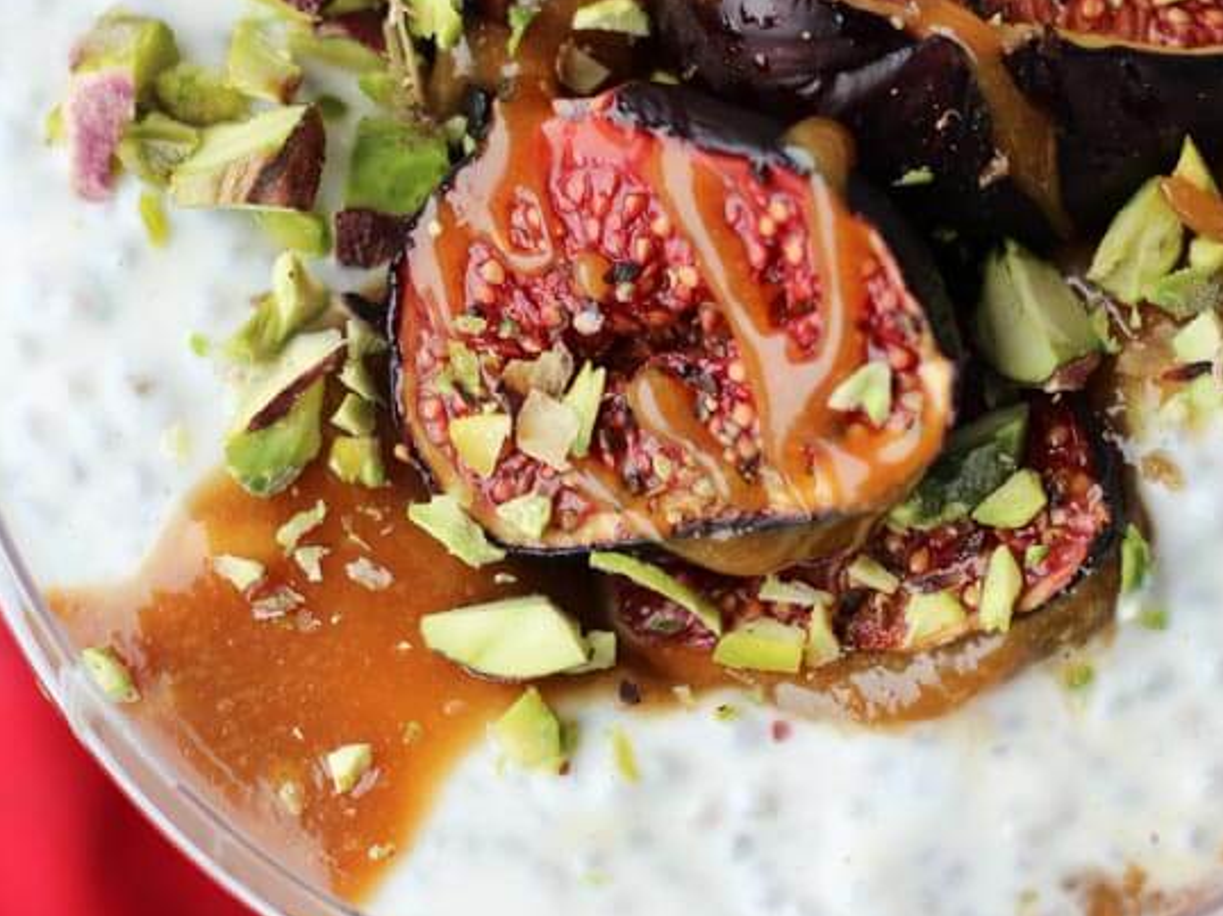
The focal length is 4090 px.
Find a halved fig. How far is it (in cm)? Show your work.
Pixel: (662, 335)
Opposite edges: (396, 271), (951, 401)
Apparent size = sqrt((951 - 396)^2 + (401 - 271)^2) = 570 px
True size: about 3.3 cm
Distance from the camera = focal length * true size / apparent size = 4090 * 3.3 / 570 = 23.7 cm
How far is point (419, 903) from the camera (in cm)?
24.5
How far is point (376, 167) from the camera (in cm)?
24.2
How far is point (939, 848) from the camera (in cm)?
24.4
